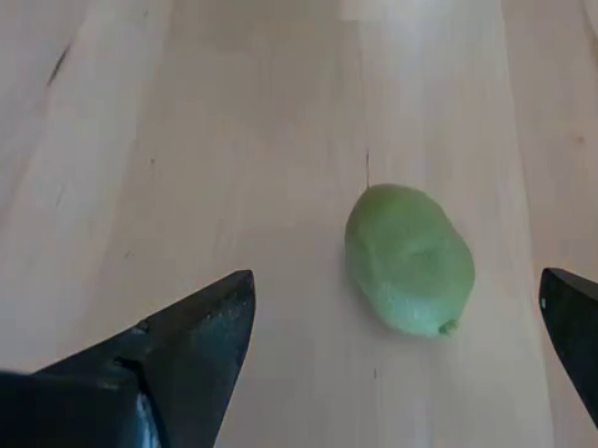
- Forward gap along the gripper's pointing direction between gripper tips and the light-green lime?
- Approximately 3.0 cm.
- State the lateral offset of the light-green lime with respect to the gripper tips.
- 0.7 cm right.
